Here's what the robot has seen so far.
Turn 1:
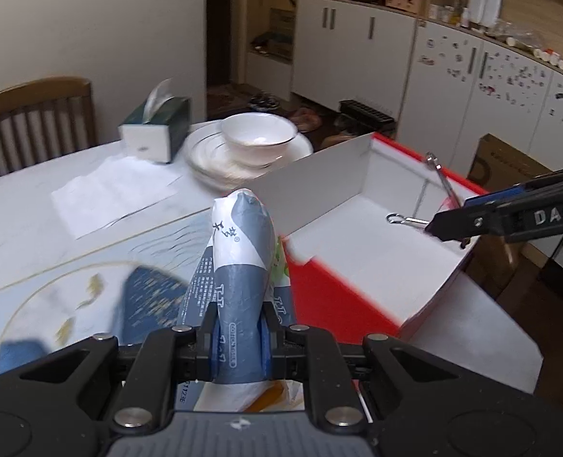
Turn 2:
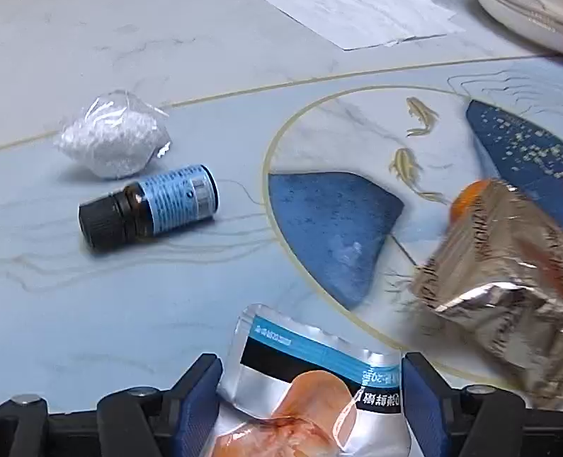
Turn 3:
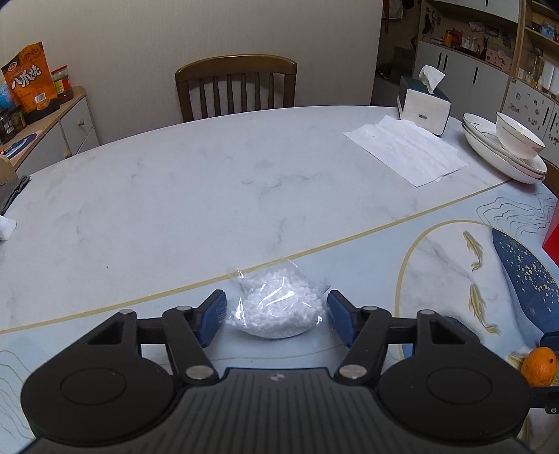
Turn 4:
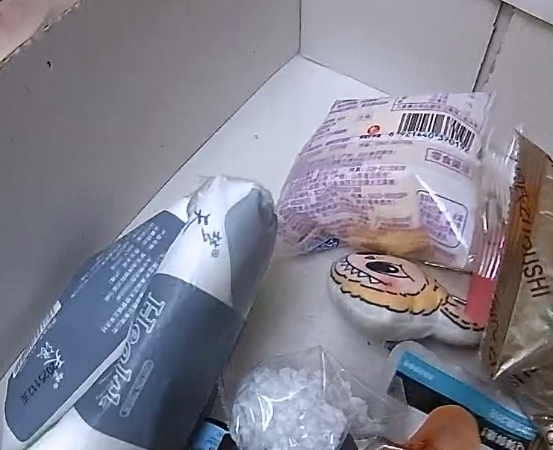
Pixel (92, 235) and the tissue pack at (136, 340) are 9.5 cm apart.
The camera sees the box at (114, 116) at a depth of 20.4 cm.
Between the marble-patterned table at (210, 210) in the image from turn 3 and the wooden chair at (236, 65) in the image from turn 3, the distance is 85.7 cm.
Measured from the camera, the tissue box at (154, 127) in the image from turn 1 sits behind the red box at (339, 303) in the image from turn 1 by 26.9 cm.
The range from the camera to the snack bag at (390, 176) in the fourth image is 18.5 cm.
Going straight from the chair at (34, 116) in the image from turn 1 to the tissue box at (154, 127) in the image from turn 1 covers 80.8 cm.
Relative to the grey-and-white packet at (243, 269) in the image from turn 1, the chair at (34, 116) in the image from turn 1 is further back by 85.7 cm.
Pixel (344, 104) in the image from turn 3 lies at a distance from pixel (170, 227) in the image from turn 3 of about 122.2 cm.
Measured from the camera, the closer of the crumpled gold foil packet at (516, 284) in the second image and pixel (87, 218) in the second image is the crumpled gold foil packet at (516, 284) in the second image.
